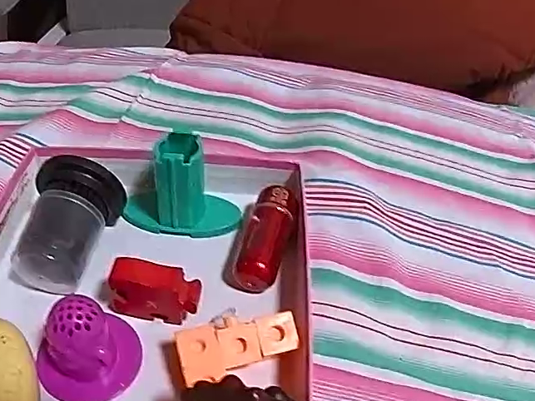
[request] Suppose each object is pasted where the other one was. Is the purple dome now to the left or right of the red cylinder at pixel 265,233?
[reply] right
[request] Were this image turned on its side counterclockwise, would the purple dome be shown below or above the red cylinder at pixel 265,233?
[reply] below
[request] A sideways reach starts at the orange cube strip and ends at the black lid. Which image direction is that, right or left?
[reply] left
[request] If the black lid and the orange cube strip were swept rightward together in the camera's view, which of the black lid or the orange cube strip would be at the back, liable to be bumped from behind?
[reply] the black lid
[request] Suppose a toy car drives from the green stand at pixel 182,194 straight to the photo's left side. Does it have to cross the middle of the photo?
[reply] no
